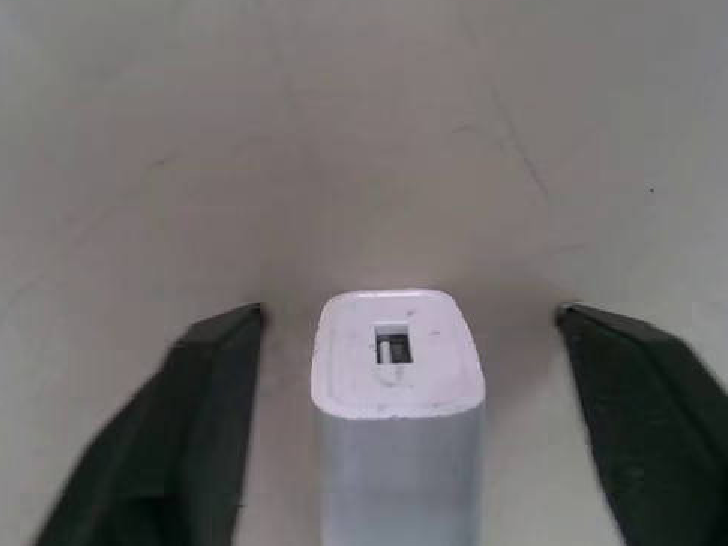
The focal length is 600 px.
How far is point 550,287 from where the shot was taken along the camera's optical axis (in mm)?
102

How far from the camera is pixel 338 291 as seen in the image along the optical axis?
0.102 m

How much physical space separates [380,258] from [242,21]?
4.2 centimetres

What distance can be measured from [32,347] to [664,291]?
0.366 ft

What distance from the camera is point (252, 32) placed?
86 millimetres

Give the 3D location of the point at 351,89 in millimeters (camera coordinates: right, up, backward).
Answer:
(-2, 28, -90)

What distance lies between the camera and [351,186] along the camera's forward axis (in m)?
0.095

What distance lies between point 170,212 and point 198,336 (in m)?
0.023

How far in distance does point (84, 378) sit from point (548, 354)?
8.4 centimetres

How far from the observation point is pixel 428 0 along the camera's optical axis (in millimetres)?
85

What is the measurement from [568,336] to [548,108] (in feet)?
0.121

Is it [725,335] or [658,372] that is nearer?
[658,372]

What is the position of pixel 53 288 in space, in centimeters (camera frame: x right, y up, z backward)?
(-5.3, -0.3, -9.9)

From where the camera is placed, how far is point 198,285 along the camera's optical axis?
100 millimetres

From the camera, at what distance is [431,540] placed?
8.3 centimetres

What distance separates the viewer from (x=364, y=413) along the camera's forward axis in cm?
7.8

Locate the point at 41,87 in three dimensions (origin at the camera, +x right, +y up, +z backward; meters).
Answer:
(-0.049, 0.028, -0.088)

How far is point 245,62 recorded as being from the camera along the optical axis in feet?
0.288
